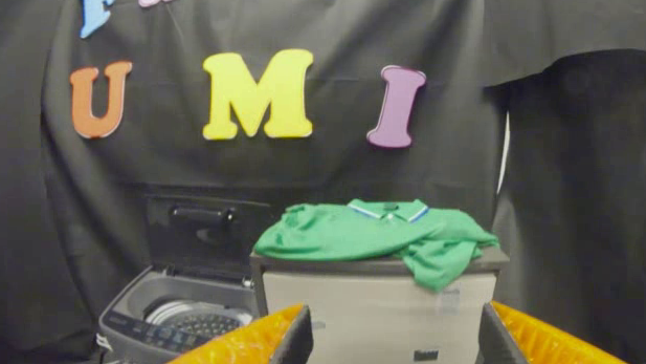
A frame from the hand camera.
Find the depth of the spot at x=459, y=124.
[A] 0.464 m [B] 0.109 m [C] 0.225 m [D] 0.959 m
[D]
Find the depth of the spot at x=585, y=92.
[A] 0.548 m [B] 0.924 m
[A]
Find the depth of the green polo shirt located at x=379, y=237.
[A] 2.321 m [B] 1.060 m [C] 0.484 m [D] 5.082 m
[C]
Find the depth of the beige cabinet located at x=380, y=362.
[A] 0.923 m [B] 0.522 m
[B]
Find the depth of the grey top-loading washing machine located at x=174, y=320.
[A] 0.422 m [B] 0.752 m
[B]
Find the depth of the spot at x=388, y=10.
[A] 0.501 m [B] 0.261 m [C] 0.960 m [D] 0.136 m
[C]
